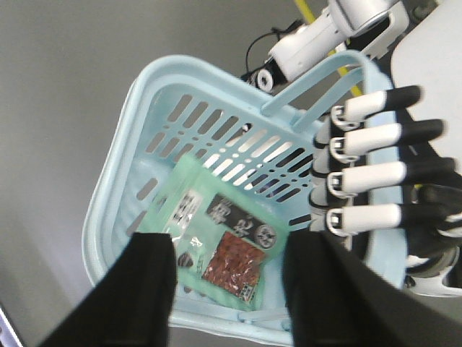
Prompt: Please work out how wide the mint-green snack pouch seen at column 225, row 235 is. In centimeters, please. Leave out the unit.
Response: 17.0

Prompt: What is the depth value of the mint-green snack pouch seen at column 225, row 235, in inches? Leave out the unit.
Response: 17.1

